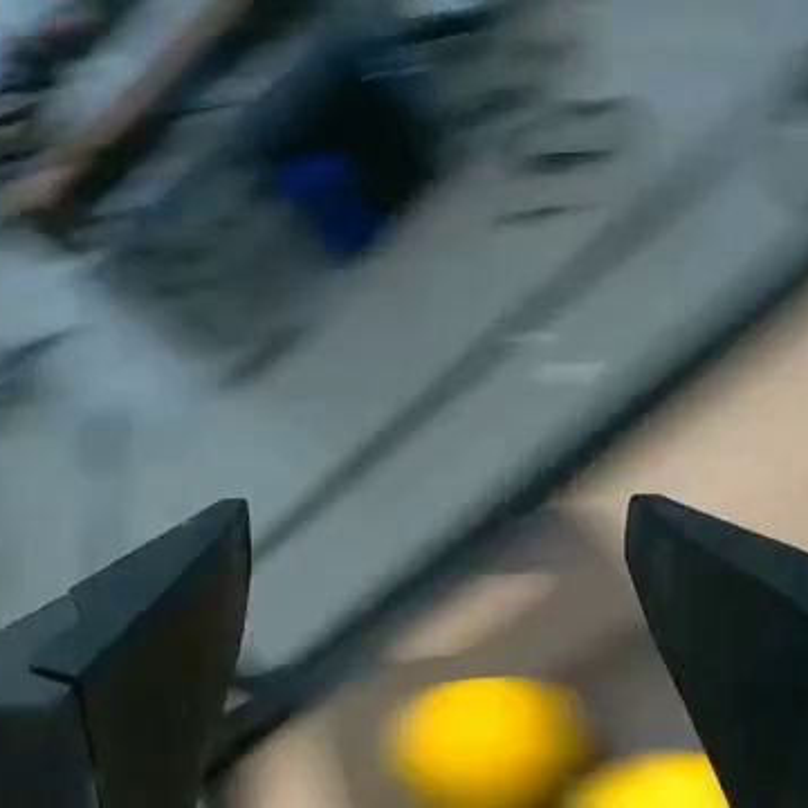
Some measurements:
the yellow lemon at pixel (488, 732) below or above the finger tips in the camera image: Below.
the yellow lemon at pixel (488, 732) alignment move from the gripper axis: Right by 3.5 cm, down by 15.0 cm.
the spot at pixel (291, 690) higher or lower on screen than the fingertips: Lower.
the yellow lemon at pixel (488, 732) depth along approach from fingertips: 11.7 cm.
